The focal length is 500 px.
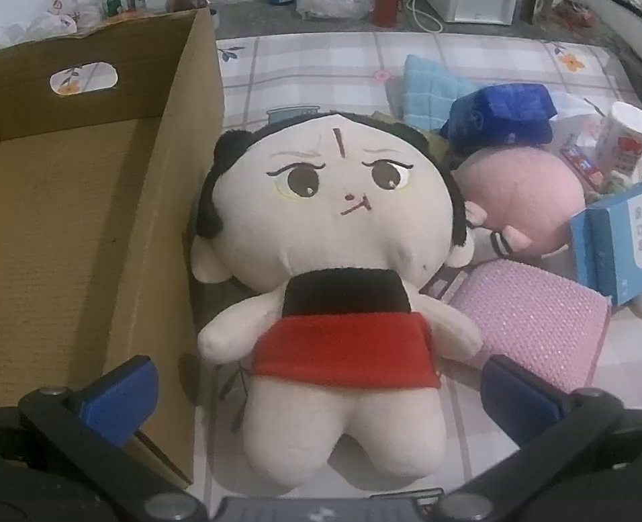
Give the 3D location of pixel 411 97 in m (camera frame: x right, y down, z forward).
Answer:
(0.093, -0.167, 0.489)

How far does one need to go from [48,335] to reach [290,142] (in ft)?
0.720

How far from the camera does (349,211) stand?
27.0 centimetres

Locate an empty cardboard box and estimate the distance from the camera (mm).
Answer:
[0,215], 395 mm

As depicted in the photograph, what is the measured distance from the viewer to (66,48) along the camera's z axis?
1.375 feet

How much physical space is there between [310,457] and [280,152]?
0.171m

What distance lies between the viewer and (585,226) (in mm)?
327

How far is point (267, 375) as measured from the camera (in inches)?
10.03

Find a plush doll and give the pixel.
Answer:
[336,256]

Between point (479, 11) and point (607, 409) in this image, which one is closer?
point (607, 409)

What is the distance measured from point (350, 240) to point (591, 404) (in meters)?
0.192

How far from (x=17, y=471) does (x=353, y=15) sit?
1757mm

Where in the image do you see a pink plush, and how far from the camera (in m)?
(517,195), 0.331 m

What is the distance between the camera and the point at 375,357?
24.8cm

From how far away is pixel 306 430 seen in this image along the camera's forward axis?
0.803 ft

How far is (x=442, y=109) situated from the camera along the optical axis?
0.472 meters

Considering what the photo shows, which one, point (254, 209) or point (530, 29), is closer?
point (254, 209)

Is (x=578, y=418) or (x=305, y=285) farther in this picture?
(x=305, y=285)

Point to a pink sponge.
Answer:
(530, 323)

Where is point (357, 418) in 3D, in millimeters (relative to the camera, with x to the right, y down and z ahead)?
(19, 82, 252)

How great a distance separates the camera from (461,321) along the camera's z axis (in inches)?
10.52
